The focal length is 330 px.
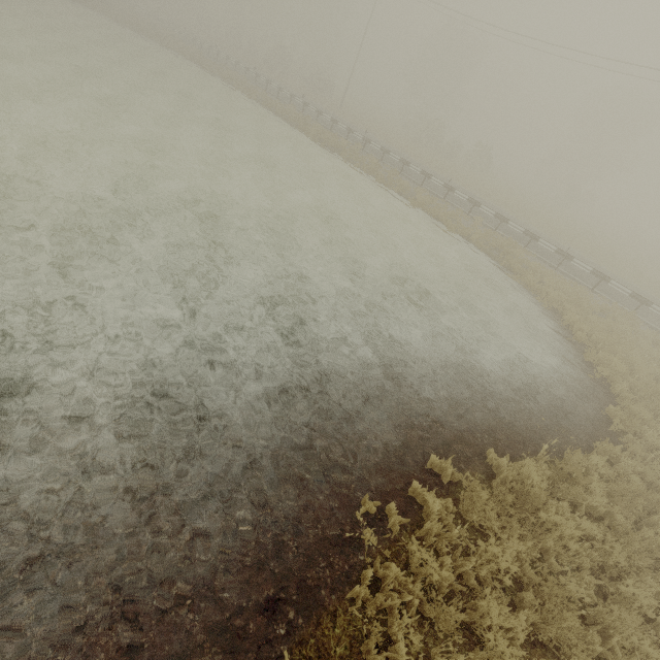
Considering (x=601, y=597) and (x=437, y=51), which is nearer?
(x=601, y=597)

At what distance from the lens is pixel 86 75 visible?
18109mm

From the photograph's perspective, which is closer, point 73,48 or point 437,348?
point 437,348

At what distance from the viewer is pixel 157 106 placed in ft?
59.2

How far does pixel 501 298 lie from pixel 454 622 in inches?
473

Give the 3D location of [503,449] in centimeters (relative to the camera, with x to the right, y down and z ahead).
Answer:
(358, 245, 680)

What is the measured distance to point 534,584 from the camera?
4746mm

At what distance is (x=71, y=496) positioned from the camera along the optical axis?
3.91m

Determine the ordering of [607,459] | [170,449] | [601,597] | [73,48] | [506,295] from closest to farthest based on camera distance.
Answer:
[170,449] → [601,597] → [607,459] → [506,295] → [73,48]

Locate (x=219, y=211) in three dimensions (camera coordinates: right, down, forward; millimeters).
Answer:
(-3722, -3964, 11078)

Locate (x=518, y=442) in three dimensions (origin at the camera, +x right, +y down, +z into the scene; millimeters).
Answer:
(4046, 2427, 7094)

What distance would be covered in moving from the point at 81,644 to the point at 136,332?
4.36 m

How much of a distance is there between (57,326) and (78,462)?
2.74 metres

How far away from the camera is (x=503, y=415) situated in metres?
7.67

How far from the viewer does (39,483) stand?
3918mm

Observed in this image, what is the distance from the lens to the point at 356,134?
25.7 m

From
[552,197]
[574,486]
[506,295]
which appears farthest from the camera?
[552,197]

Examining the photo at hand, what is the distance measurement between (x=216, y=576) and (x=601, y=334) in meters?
14.7

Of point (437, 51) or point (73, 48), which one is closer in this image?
point (73, 48)

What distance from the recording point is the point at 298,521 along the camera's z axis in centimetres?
448

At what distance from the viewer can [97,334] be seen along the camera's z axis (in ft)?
19.0
